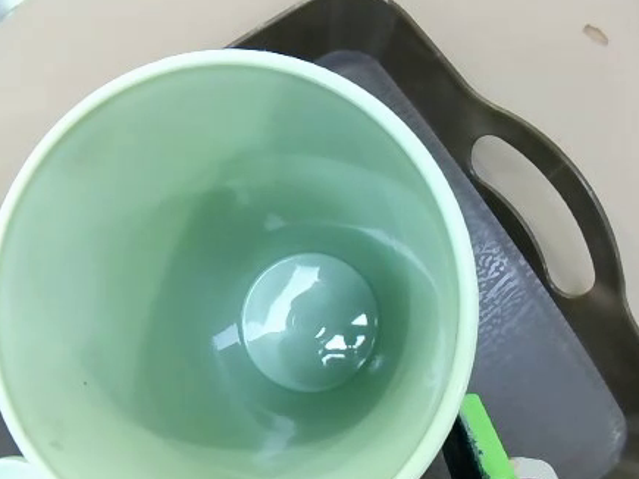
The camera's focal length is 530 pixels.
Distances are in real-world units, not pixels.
Between the spot at x=547, y=147 and the spot at x=106, y=74, the distance is 0.24 metres.
The straight-line distance between the spot at x=25, y=426 and the spot at x=218, y=99 is 0.07 metres.
The spot at x=106, y=74 is at a depth of 0.28 metres.
